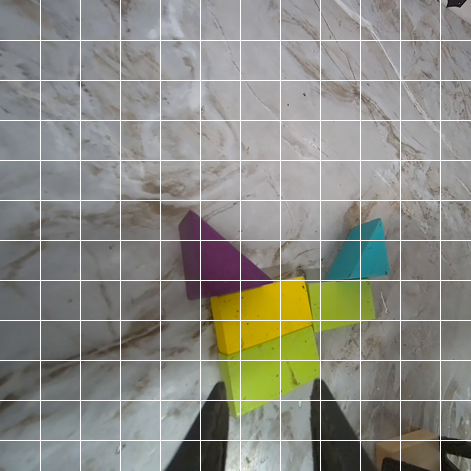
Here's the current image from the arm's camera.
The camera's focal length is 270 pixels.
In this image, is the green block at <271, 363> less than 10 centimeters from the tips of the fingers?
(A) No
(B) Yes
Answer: (B) Yes
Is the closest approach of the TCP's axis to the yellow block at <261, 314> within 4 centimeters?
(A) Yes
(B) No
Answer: (A) Yes
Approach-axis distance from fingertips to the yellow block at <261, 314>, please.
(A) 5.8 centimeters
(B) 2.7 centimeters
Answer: (A) 5.8 centimeters
